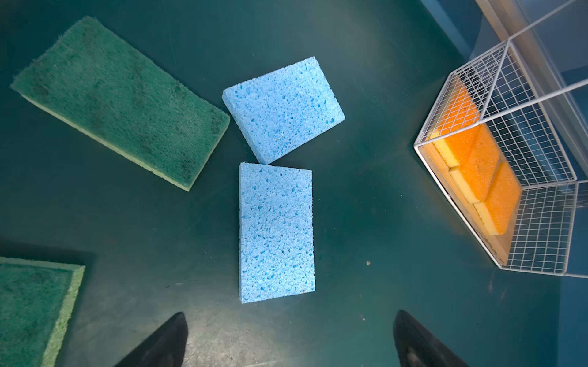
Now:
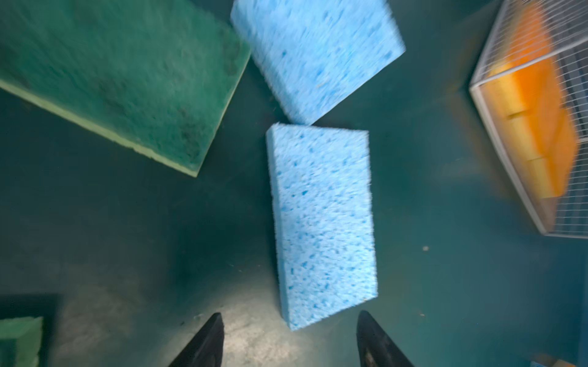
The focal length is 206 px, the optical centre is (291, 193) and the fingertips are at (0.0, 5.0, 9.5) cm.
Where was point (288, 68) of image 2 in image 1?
[254, 129]
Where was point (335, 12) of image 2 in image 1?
[290, 96]
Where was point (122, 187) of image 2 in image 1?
[142, 194]
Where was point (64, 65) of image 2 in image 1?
[124, 128]
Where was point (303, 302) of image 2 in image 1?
[253, 283]
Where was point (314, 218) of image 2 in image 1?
[266, 225]
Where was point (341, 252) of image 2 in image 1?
[285, 252]
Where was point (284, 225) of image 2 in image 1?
[243, 228]
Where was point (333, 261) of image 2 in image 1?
[279, 258]
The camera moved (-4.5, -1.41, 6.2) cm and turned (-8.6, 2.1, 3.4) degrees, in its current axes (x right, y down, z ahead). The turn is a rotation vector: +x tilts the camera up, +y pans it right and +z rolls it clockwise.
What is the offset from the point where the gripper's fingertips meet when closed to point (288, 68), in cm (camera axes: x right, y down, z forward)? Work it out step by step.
Match in image 1: (254, 129)
Lens distortion: small
Without the rotation = (254, 129) rotated by (8.6, -2.1, -3.4) degrees = (239, 95)
Parallax in x = 239 - 288 = -49 px
Pixels from centre = 239 - 291 = -52 px
Depth = (focal length * move right - pixels from centre * move ahead) / parallax = (206 * (-4.5) - (-52) * 6.2) / (-49) = (-927 - (-322.4)) / (-49) = -604.6 / (-49) = 12.3 cm
Right of the camera ~ -0.2 cm
Down from the camera ~ -7.0 cm
From the fingertips = (right, down, depth) - fingertips = (-0.2, -7.0, 12.3) - (0.0, 5.0, 9.5) = (-0.2, -12.0, 2.8) cm
Between the fingers? no
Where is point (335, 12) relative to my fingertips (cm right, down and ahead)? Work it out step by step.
Match in image 1: (290, 96)
Lens distortion: small
Without the rotation = (290, 96) rotated by (8.6, -2.1, -3.4) degrees = (275, 55)
Parallax in x = 275 - 335 = -60 px
Pixels from centre = 275 - 291 = -16 px
Depth = (focal length * move right - pixels from centre * move ahead) / parallax = (206 * (-4.5) - (-16) * 6.2) / (-60) = (-927 - (-99.2)) / (-60) = -827.8 / (-60) = 13.8 cm
Right of the camera ~ 3.0 cm
Down from the camera ~ -11.4 cm
From the fingertips = (right, down, depth) - fingertips = (3.0, -11.4, 13.8) - (0.0, 5.0, 9.5) = (3.0, -16.4, 4.3) cm
Between the fingers? no
